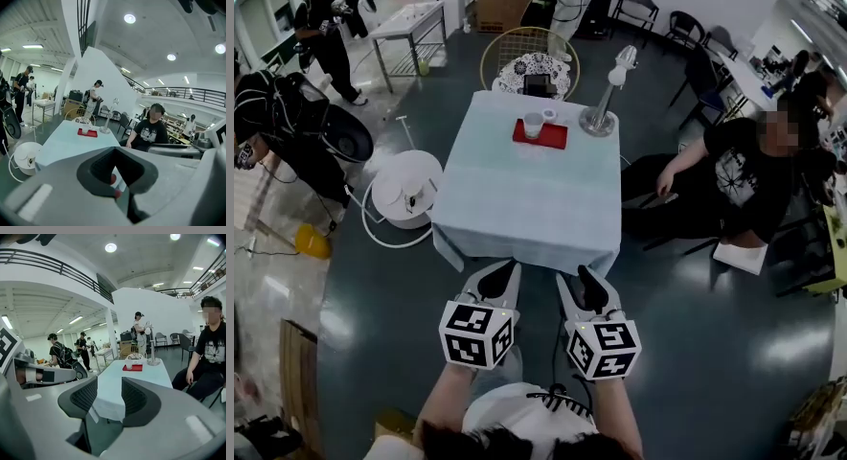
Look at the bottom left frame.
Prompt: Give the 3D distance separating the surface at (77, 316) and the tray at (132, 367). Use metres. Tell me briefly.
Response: Looks like 3.99 metres.

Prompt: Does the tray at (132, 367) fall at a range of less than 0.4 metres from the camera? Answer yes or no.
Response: No

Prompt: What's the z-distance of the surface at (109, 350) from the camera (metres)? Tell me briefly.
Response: I'd say 2.58 metres.

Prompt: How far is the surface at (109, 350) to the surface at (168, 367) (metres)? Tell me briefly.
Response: roughly 2.01 metres

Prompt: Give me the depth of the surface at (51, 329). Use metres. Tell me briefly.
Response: Around 3.43 metres.

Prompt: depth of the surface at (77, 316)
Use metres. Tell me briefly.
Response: The depth is 3.33 metres.

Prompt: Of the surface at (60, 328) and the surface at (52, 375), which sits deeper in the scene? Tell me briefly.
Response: The surface at (60, 328) is the more distant one.

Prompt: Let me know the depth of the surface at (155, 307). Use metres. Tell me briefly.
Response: About 2.62 metres.

